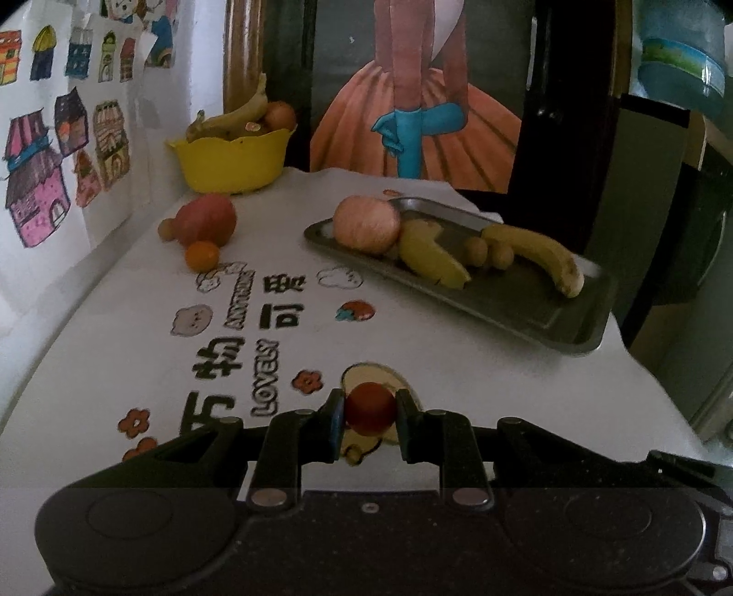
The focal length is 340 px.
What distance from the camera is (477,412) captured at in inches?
7.35

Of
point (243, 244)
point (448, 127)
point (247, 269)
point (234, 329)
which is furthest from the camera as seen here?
point (448, 127)

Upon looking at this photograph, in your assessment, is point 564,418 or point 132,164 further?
point 132,164

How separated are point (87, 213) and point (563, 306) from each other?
0.46 metres

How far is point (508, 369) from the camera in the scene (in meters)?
0.22

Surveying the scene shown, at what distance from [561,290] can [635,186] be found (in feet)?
2.02

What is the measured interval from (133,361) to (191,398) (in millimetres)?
63

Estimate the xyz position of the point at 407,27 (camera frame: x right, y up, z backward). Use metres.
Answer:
(0.096, 0.724, -0.630)

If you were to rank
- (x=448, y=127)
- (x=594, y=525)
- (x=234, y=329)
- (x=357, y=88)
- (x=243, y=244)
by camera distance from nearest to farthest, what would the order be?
(x=594, y=525), (x=234, y=329), (x=243, y=244), (x=357, y=88), (x=448, y=127)

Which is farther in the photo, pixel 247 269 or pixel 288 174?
pixel 288 174

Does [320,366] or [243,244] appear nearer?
[320,366]

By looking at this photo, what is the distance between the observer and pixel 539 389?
20.2cm

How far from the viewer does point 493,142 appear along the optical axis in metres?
0.85

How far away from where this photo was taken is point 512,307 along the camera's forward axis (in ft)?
0.88

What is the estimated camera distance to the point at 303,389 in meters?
0.19

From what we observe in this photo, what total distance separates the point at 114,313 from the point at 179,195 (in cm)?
33.9

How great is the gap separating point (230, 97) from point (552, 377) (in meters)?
0.67

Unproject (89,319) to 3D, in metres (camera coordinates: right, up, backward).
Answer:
(-0.242, -0.003, -0.223)

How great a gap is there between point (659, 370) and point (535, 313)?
82.3 cm

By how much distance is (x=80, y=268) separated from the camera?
0.800 ft

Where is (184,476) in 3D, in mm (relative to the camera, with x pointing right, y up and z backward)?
(-41, -35, -62)

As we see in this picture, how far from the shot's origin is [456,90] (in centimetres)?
75.0

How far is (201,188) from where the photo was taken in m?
0.46
